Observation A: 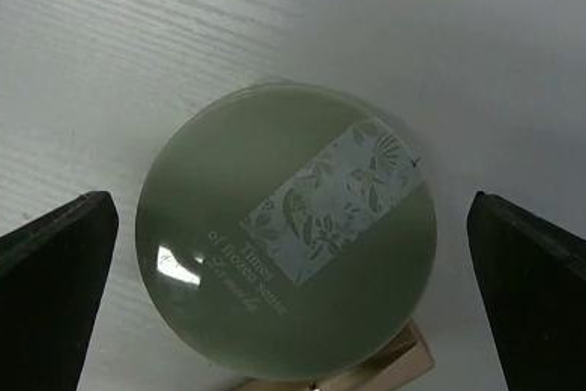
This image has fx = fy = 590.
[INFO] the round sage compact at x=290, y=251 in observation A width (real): 3 inches
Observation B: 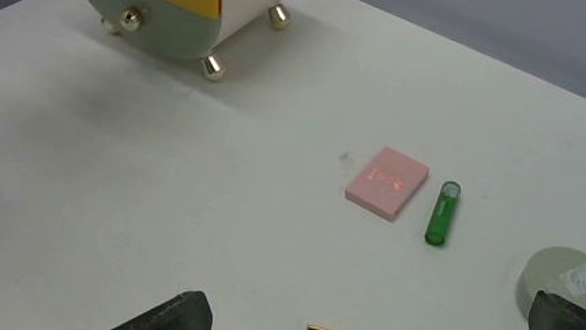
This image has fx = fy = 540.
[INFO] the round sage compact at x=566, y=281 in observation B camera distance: 17 inches
